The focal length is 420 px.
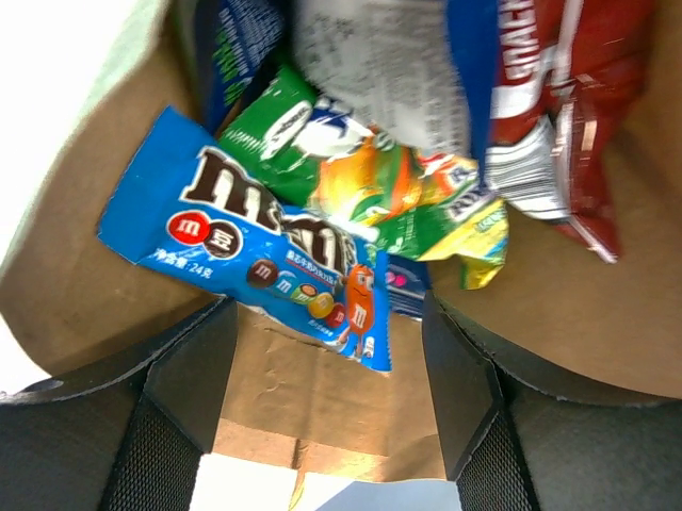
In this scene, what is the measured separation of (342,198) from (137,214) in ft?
0.334

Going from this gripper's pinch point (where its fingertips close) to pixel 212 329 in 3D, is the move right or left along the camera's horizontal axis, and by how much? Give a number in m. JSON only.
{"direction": "left", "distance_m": 0.033}

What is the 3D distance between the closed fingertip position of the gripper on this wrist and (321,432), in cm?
5.4

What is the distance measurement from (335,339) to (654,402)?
0.476ft

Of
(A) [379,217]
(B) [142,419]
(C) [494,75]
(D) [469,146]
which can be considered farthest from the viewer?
(A) [379,217]

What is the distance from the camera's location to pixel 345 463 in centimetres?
17.2

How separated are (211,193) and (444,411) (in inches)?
3.89

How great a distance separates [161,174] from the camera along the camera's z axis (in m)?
0.128

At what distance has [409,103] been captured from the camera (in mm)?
153

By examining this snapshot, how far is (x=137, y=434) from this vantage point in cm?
8.6

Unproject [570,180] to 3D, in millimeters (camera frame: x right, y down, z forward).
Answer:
(93, -33, 172)

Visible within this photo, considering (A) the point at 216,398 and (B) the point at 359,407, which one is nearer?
(A) the point at 216,398

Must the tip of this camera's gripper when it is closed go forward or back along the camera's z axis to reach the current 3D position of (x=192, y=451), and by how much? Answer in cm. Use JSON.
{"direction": "back", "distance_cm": 3.8}

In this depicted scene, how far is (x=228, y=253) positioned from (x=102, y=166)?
45 millimetres

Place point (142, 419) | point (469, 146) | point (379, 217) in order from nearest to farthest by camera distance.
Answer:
point (142, 419)
point (469, 146)
point (379, 217)

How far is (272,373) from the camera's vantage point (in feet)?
0.567

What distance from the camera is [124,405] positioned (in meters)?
0.081

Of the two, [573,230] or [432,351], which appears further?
[573,230]

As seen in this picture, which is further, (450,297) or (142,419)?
(450,297)

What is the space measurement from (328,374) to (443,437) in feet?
0.275

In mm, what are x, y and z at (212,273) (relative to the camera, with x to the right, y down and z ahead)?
(-45, 5, 137)

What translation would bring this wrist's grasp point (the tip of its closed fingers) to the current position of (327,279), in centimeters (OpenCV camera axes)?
(0.0, -1.6, 2.0)

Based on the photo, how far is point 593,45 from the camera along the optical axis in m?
0.134

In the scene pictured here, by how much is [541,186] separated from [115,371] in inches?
6.68

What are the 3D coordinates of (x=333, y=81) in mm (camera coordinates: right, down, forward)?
(-6, -70, 164)

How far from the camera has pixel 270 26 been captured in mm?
158

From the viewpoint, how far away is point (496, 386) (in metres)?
0.070
